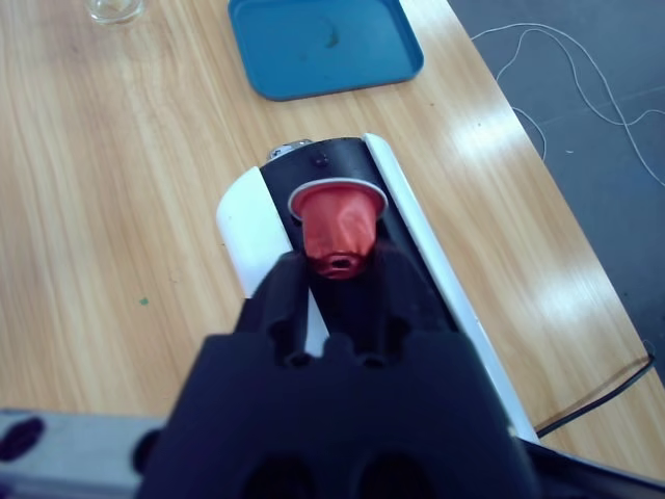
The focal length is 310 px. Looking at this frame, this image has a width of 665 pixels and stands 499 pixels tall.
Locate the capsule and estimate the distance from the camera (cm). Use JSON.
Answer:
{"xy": [338, 232], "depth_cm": 10.4}

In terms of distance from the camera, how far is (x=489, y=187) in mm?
404

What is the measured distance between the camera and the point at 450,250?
37.4cm

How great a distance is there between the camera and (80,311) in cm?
29.7

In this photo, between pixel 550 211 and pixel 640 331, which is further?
pixel 640 331

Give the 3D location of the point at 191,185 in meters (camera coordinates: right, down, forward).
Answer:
(-0.165, -0.087, 0.343)

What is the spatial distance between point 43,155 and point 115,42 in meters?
0.167

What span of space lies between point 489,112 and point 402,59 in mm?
143

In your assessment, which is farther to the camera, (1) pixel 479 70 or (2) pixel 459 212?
(1) pixel 479 70

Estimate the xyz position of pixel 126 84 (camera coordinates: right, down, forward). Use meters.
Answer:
(-0.252, -0.210, 0.357)

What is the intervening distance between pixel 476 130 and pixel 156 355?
470 mm

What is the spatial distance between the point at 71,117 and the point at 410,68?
423 millimetres

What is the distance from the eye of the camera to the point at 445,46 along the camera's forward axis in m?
0.447

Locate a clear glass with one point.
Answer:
(115,9)

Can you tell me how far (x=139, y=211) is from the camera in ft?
1.074

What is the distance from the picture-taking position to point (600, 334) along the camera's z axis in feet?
1.242

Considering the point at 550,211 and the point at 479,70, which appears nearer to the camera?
the point at 550,211

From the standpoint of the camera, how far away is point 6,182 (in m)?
0.312

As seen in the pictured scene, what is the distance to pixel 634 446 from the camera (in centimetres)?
35.1
